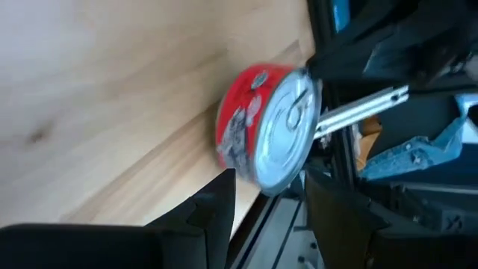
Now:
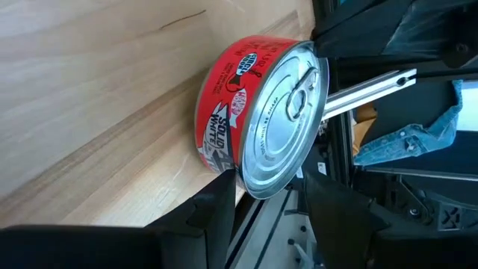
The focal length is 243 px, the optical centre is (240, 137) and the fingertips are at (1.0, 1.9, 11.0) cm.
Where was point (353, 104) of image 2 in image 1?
[352, 119]
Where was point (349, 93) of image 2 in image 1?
[348, 109]
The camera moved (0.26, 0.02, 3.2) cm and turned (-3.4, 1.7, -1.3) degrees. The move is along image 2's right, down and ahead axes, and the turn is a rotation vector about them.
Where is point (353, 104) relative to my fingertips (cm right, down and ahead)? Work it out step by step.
Match in image 1: (352, 119)
Lens distortion: small
Corrected for the turn = (352, 119) rotated by (3.4, -1.7, 1.3) degrees = (345, 107)
Disparity in x = 345 − 353 = -8 px, too small to triangulate
Depth by eye ≈ 29.5 cm
Right of the camera = (x − centre x) × depth ÷ focal length = (353 − 240) × 29.5 ÷ 243 = 13.7 cm
Down from the camera = (y − centre y) × depth ÷ focal length = (104 − 137) × 29.5 ÷ 243 = -4.0 cm
From the fingertips = (right, down, depth) − fingertips = (13.7, -4.0, 29.5) − (1.0, 1.9, 11.0) = (12.7, -5.9, 18.5) cm
Between the fingers? no
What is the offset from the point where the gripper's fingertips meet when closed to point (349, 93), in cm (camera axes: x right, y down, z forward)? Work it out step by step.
Match in image 1: (348, 109)
Lens distortion: small
Corrected for the turn = (348, 109) rotated by (3.4, -1.7, 1.3) degrees = (341, 97)
Disparity in x = 341 − 349 = -8 px, too small to triangulate
Depth by eye ≈ 29.4 cm
Right of the camera = (x − centre x) × depth ÷ focal length = (349 − 240) × 29.4 ÷ 243 = 13.2 cm
Down from the camera = (y − centre y) × depth ÷ focal length = (93 − 137) × 29.4 ÷ 243 = -5.3 cm
From the fingertips = (right, down, depth) − fingertips = (13.2, -5.3, 29.4) − (1.0, 1.9, 11.0) = (12.2, -7.2, 18.4) cm
Between the fingers? no
